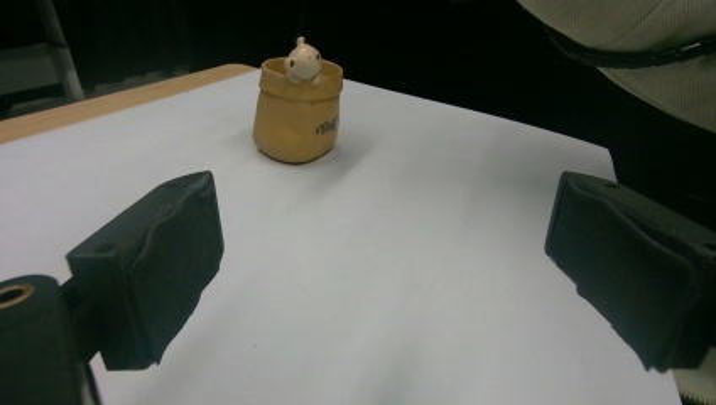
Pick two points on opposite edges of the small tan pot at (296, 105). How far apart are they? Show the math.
Physical size ≈ 7.2 cm
Edge pixels: (257, 107), (338, 115)
Size in the image = √((338 − 257)² + (115 − 107)²) = 81 px
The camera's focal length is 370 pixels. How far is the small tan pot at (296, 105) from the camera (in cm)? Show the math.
Depth = focal length × physical size ÷ size in the image = 370 × 7.2 ÷ 81 = 32.9 cm
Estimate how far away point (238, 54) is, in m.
1.189
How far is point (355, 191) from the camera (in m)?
0.316
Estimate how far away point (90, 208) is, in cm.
25.7
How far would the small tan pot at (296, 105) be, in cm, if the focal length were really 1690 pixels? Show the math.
Depth = focal length × physical size ÷ size in the image = 1690 × 7.2 ÷ 81 = 150.2 cm
